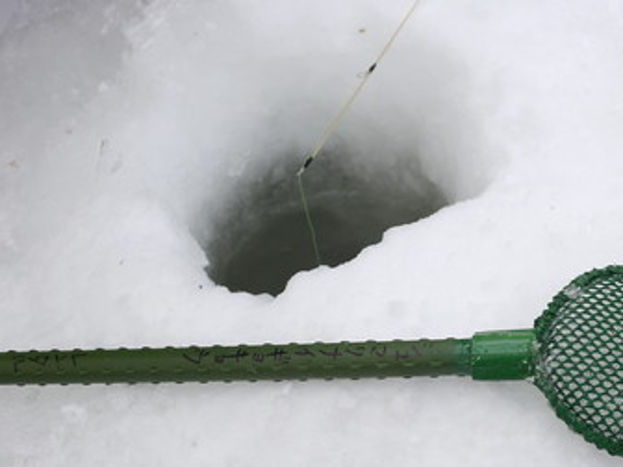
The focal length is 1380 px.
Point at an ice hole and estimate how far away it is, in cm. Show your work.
Location: (334, 214)
Edges: (206, 254), (429, 178)
Size in the image = √((429 - 206)² + (254 - 178)²) = 236 px
Physical size ≈ 18.9 cm
Distance = focal length · physical size / size in the image = 1380 · 18.9 / 236 = 110.5 cm
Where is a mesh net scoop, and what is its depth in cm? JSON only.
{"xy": [573, 360], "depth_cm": 80.9}
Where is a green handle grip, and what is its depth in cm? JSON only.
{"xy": [256, 364], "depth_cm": 83.4}
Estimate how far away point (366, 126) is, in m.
1.056
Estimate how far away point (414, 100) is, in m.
1.027
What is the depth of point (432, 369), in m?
0.822
